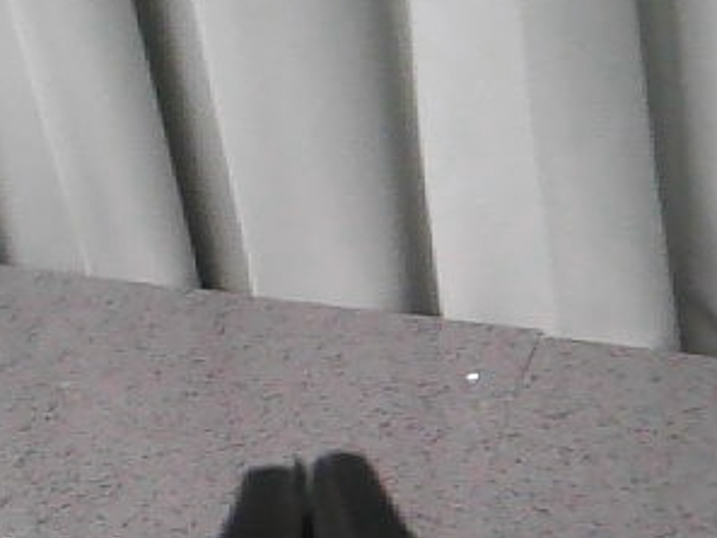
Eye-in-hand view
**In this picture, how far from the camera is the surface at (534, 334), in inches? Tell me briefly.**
25.2 inches or so.

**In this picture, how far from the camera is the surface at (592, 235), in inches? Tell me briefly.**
24.2 inches or so.

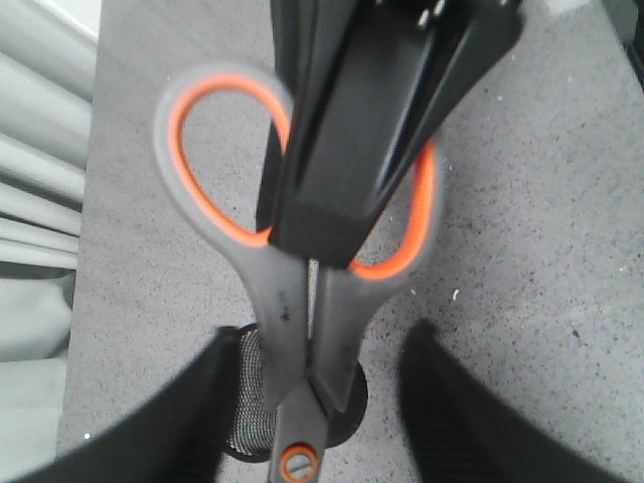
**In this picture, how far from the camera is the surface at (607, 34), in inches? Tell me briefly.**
15.5 inches or so.

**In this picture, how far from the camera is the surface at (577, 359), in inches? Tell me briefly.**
13.2 inches or so.

